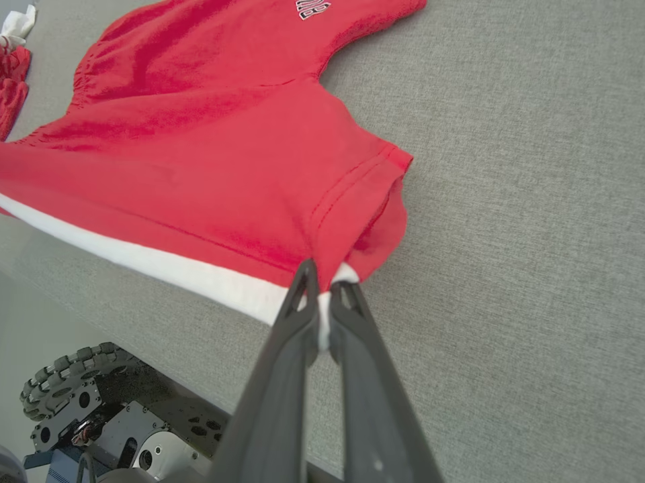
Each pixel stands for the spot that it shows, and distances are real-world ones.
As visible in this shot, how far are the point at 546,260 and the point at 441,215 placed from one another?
6.2cm

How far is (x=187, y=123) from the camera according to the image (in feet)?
0.835

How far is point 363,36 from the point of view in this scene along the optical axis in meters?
0.258

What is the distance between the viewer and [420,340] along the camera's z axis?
0.203m

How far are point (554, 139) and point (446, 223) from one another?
0.082 metres

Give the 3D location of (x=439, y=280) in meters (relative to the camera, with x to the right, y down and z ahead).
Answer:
(0.071, 0.024, 0.205)

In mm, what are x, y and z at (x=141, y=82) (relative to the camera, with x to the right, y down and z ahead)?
(-162, -143, 287)

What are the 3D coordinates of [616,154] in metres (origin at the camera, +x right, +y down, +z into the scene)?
(0.170, -0.050, 0.192)

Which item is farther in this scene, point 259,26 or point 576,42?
point 259,26

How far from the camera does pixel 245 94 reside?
0.817 feet

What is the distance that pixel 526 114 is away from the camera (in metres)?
0.212

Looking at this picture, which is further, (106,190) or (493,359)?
(106,190)

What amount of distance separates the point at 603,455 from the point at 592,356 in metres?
0.049

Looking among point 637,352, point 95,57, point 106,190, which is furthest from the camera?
point 95,57

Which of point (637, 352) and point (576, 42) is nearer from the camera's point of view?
point (637, 352)

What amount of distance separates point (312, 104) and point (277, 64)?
2.54 inches

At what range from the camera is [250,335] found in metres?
0.240

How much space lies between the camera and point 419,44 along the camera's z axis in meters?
0.247

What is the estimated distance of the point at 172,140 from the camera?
25.4cm

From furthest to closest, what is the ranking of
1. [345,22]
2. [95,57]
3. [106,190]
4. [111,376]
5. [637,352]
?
[111,376] > [95,57] > [345,22] > [106,190] > [637,352]

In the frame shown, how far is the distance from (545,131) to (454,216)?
77 millimetres

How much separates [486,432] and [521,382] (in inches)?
1.35

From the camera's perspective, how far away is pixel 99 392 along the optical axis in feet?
1.622
